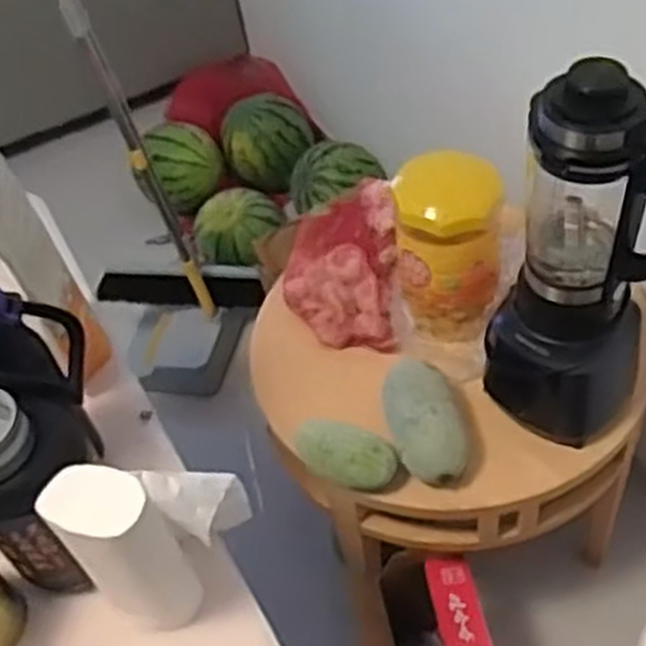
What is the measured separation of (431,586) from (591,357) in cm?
40.6

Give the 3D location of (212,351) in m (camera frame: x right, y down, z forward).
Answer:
(-0.223, 0.063, 1.882)

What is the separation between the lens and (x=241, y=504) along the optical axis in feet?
2.690

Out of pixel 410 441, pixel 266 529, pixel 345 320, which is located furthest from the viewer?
pixel 266 529

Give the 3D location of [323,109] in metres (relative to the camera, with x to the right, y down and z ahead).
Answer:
(0.010, -0.626, 2.738)

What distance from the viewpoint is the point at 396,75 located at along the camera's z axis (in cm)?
267.0

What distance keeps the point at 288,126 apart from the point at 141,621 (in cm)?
164.7

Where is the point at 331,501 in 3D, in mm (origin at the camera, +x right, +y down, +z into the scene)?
(12, 250, 1222)

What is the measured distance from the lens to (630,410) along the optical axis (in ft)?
3.839

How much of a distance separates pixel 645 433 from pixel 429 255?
0.542m

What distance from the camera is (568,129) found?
889mm

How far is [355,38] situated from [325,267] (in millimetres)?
1477

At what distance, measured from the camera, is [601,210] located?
1050 mm

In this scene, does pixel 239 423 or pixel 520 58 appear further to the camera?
pixel 520 58

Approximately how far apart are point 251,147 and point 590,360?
4.389ft

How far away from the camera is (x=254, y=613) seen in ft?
2.510

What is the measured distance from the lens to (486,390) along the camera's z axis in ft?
3.920

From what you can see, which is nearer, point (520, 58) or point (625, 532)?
point (625, 532)

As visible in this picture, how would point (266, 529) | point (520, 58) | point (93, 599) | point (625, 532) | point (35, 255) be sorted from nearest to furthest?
point (93, 599) < point (35, 255) < point (625, 532) < point (266, 529) < point (520, 58)

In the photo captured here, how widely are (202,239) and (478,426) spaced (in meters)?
0.978

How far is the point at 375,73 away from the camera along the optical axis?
2.677 meters

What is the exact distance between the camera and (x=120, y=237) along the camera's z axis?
237.0cm

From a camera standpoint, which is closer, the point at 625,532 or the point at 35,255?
the point at 35,255
